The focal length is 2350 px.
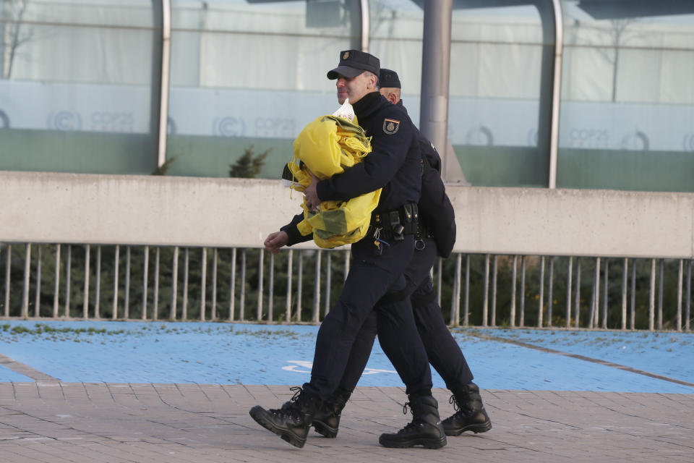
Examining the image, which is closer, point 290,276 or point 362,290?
point 362,290

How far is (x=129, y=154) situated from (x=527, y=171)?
4.52m

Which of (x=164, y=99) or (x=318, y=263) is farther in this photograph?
(x=164, y=99)

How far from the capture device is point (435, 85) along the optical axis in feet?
61.8

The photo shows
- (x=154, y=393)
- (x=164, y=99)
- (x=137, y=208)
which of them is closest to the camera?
(x=154, y=393)

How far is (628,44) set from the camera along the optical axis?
86.7 ft

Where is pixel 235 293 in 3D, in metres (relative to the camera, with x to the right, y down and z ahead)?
(-0.95, 0.53, 20.03)

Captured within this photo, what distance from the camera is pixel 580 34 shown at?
2589 centimetres

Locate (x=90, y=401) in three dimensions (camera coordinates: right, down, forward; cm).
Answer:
(-127, 84, 1162)

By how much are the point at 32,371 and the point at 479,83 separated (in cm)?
1367

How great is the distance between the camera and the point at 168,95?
25.0 m

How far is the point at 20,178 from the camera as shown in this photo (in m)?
18.5

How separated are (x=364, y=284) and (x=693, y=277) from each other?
38.3ft

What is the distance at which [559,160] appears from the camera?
26.4 m

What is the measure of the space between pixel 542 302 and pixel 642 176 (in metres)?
6.86

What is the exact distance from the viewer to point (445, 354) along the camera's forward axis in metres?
10.4

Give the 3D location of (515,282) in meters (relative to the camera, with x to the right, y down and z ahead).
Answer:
(1.47, 0.44, 20.47)

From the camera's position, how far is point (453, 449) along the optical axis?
10.0 metres

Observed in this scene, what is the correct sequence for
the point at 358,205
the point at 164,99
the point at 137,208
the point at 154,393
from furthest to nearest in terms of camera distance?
1. the point at 164,99
2. the point at 137,208
3. the point at 154,393
4. the point at 358,205

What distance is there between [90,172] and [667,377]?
37.8 feet

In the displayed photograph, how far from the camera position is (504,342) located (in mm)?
17844

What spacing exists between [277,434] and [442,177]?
10.3m

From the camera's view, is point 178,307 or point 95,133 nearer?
point 178,307
